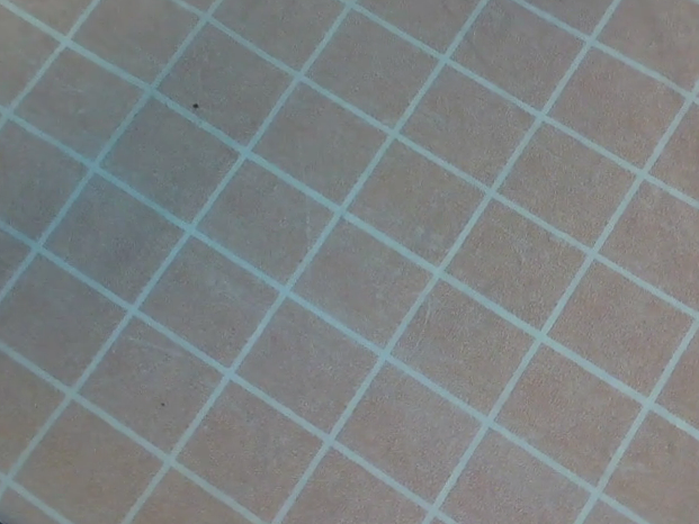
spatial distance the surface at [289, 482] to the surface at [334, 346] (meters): 0.056
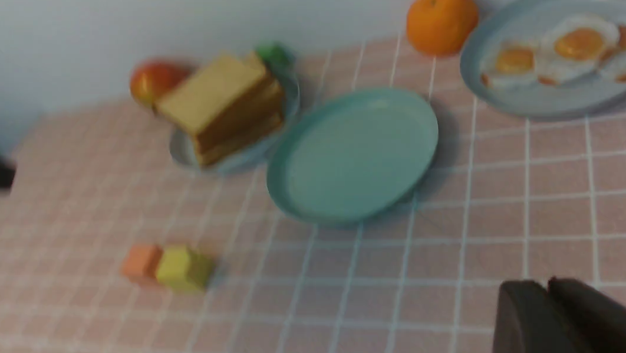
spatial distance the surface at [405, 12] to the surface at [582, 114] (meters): 0.259
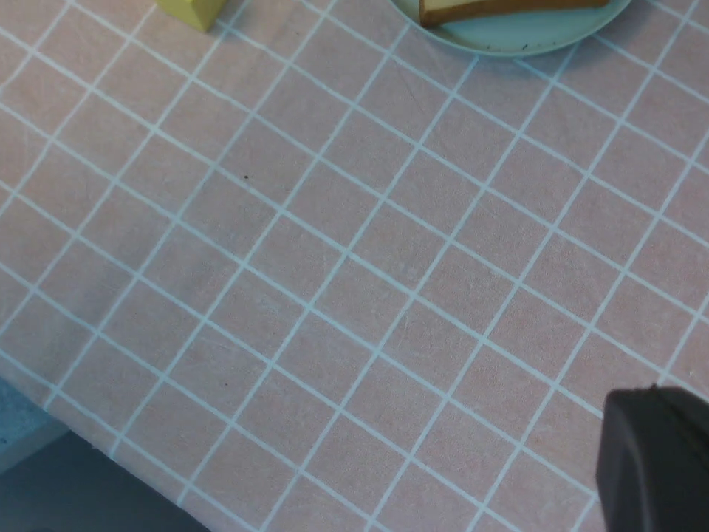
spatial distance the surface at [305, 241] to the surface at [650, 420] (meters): 0.325
